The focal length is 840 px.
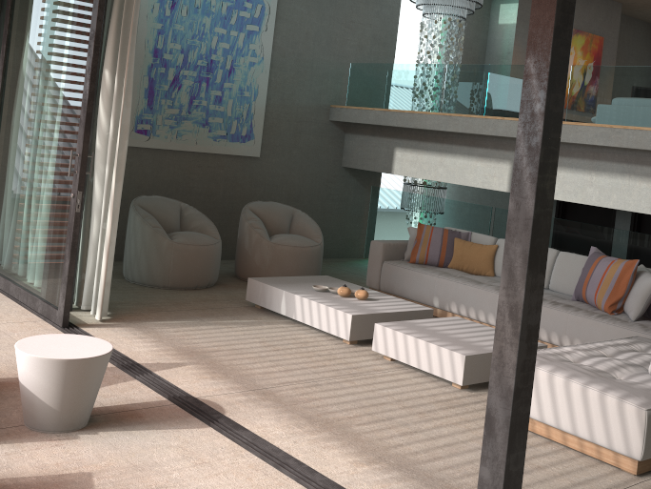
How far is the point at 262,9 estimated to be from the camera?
31.8 feet

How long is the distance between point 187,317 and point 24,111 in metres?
2.21

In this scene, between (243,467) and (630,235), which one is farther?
(630,235)

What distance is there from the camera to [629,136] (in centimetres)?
732

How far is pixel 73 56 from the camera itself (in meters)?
6.33

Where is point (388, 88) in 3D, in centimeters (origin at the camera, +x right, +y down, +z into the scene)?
(77, -189, 1006)

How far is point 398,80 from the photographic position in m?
9.93

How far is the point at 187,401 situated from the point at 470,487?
1704mm

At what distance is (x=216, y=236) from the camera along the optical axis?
8.48 meters

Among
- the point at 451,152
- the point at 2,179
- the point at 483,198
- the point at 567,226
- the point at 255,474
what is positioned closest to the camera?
the point at 255,474

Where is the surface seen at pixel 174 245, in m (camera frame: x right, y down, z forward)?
(-1.39, 0.00, 7.94)

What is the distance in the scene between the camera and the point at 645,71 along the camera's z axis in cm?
740

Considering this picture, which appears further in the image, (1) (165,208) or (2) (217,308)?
(1) (165,208)

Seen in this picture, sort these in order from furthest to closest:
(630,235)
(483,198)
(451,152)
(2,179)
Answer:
(483,198), (451,152), (630,235), (2,179)

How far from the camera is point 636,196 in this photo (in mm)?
7604

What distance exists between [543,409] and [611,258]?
258cm

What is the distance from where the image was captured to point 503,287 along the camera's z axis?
3313mm

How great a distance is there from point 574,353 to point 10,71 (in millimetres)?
5249

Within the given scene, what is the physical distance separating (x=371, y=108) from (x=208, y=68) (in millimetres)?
1993

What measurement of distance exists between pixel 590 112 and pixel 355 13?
3872mm

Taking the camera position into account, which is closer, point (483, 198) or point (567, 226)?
point (567, 226)

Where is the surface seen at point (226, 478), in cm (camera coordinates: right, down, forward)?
(-45, 106, 405)

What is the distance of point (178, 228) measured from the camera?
849 cm
